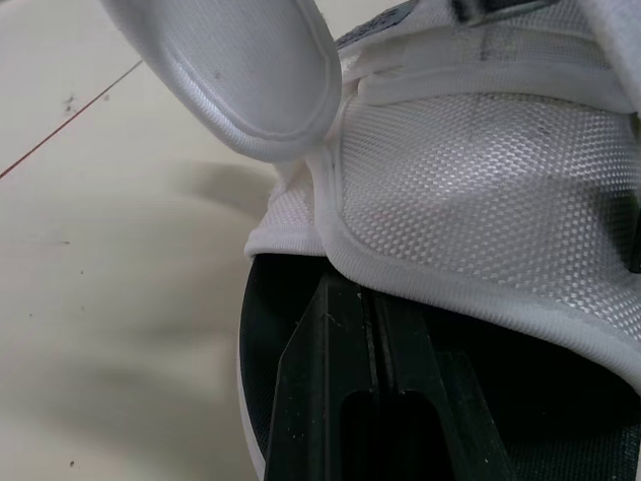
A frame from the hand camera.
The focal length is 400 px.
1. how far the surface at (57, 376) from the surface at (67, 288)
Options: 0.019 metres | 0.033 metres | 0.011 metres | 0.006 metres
0.033 metres
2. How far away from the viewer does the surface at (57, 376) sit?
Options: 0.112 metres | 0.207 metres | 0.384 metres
0.112 metres
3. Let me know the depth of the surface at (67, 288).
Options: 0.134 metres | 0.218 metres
0.134 metres
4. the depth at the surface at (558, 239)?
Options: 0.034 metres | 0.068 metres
0.068 metres
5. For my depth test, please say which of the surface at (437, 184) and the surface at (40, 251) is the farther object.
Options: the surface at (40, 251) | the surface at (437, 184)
the surface at (40, 251)
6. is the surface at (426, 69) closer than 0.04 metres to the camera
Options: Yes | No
No
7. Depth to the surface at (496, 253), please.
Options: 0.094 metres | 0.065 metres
0.065 metres
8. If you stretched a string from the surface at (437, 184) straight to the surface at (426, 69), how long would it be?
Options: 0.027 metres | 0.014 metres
0.027 metres
